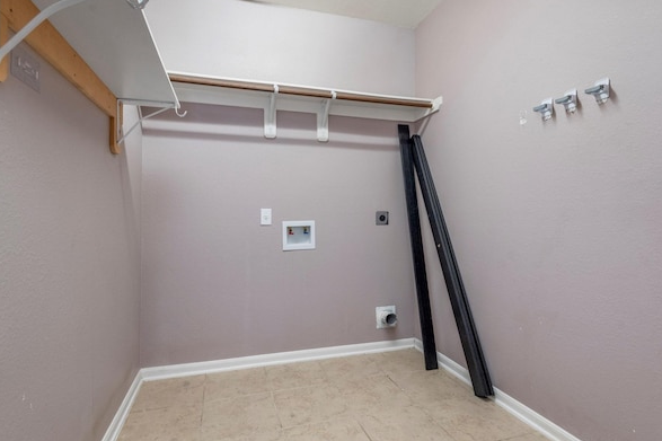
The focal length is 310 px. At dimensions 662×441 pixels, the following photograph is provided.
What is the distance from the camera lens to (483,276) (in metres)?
1.90

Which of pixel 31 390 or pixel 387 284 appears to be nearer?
pixel 31 390

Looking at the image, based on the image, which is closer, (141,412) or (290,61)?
(141,412)

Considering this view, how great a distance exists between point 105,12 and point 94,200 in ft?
2.45

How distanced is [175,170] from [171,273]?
676 millimetres

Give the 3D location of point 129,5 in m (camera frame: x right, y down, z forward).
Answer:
(-0.54, -0.57, 0.82)

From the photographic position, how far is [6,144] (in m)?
0.80

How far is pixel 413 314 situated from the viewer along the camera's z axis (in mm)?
2565

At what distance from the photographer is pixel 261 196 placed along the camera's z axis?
222cm

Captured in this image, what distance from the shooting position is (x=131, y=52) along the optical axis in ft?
3.55

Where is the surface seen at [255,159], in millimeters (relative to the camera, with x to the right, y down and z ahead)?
(-535, -432, 2208)

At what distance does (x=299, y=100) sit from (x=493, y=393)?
7.21 feet

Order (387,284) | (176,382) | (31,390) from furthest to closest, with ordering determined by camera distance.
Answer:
(387,284) → (176,382) → (31,390)

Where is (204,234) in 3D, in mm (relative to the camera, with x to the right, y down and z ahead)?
(-854, 89, 2120)

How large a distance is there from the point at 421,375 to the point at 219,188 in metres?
1.85

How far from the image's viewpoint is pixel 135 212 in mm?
1887

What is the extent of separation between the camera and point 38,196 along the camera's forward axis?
3.07 ft

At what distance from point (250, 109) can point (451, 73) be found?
1.41m

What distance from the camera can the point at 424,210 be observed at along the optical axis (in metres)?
2.42

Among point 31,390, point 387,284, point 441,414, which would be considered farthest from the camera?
point 387,284

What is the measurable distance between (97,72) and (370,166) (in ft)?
5.74

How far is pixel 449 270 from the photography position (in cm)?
207

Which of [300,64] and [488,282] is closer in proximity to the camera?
[488,282]
